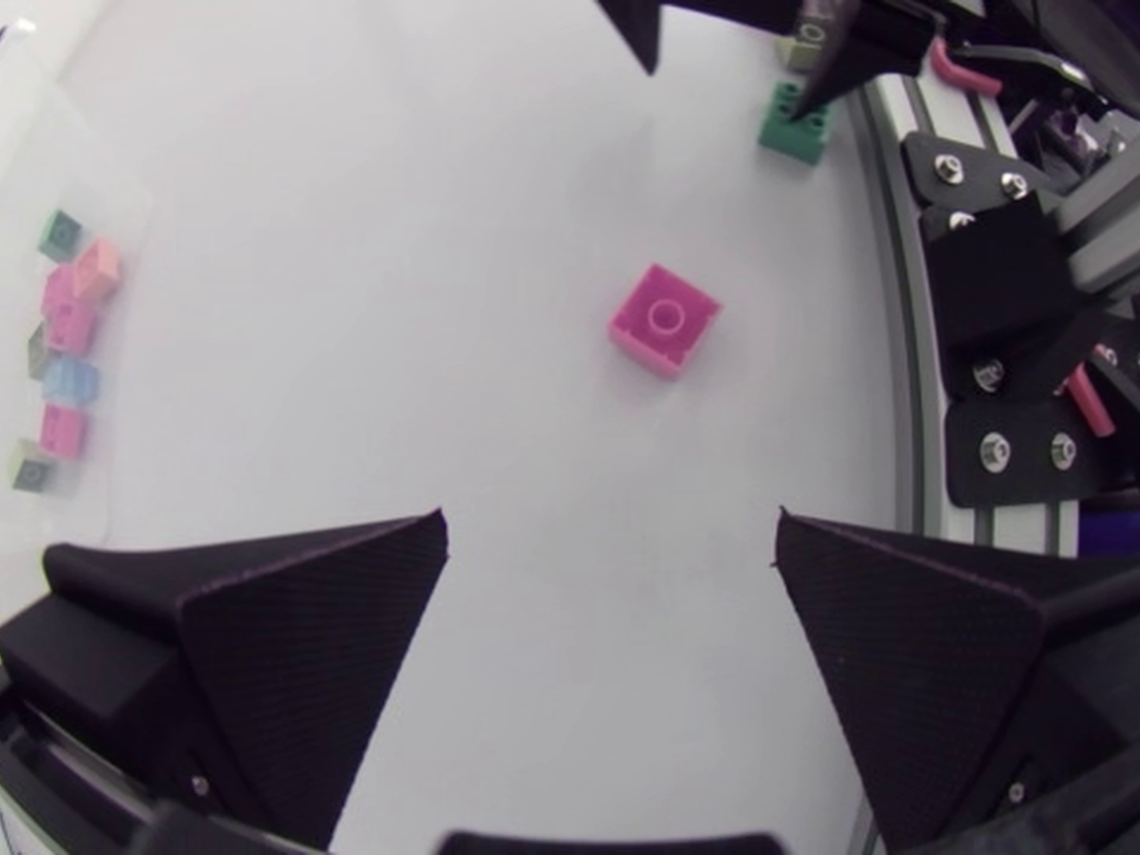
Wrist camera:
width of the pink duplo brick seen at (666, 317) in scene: 3.1 cm
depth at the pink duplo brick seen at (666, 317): 20.2 cm
